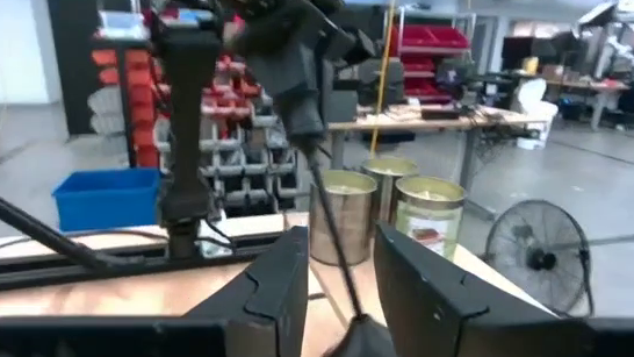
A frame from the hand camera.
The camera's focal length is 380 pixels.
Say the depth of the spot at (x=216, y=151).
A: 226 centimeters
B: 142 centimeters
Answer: A: 226 centimeters
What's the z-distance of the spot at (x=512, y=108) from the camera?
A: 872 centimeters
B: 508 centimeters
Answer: B: 508 centimeters
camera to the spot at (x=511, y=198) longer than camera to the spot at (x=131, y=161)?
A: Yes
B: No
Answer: A: Yes
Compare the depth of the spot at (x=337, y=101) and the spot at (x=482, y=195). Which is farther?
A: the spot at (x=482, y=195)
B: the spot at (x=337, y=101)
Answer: A: the spot at (x=482, y=195)
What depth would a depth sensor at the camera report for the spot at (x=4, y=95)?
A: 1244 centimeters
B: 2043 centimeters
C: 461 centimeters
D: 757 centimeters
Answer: C: 461 centimeters
